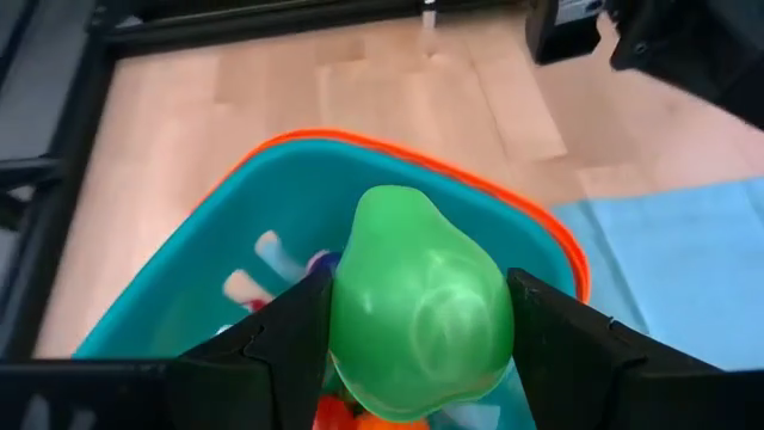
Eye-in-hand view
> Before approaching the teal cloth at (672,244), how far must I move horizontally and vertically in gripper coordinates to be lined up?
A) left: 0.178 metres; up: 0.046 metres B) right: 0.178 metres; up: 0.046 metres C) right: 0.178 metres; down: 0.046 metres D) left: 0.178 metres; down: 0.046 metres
C) right: 0.178 metres; down: 0.046 metres
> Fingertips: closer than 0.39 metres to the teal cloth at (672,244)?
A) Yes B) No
A) Yes
